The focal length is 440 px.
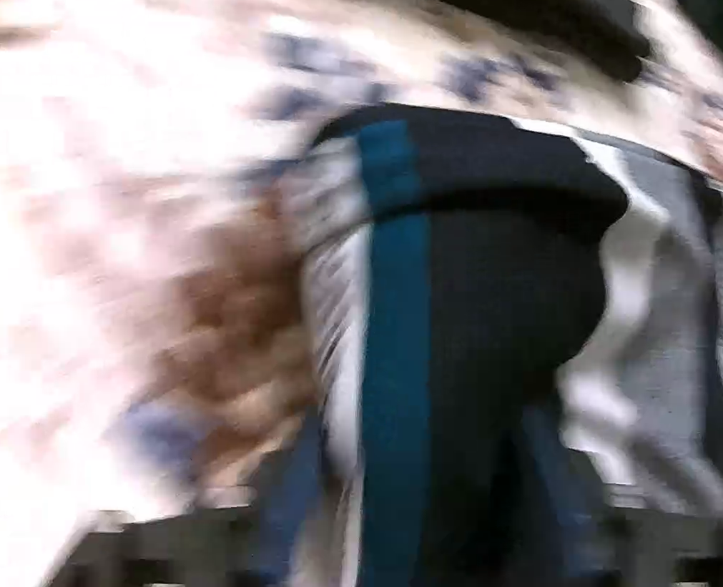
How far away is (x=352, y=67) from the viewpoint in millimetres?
220

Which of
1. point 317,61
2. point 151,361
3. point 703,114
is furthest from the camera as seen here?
point 703,114

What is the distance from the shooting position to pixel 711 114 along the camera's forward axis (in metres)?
0.302

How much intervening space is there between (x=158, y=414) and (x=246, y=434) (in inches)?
1.51

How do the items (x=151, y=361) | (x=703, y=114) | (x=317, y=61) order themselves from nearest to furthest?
(x=151, y=361) < (x=317, y=61) < (x=703, y=114)

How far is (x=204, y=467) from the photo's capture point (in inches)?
6.29

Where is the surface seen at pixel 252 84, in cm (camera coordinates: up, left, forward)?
(10.7, 6.0, 20.3)

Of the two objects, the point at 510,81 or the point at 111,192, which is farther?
the point at 510,81

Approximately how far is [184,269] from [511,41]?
24.8 centimetres

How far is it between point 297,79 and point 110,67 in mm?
106

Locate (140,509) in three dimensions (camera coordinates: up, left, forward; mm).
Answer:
(-87, 94, 147)

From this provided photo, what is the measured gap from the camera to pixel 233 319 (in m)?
0.179

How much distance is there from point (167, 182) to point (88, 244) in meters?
0.046

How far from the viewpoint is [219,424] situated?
16.6 centimetres

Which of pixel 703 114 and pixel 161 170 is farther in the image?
pixel 703 114

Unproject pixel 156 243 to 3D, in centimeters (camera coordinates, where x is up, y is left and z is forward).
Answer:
(2.2, 9.1, 17.7)

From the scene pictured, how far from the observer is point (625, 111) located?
265 mm

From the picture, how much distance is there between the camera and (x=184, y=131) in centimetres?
18.9

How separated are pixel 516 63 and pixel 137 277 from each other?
25.5 centimetres

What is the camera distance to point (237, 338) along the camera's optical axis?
6.98 inches

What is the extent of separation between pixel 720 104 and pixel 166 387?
0.536m

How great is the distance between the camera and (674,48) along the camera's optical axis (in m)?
0.307

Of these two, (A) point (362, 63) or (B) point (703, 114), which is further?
(B) point (703, 114)
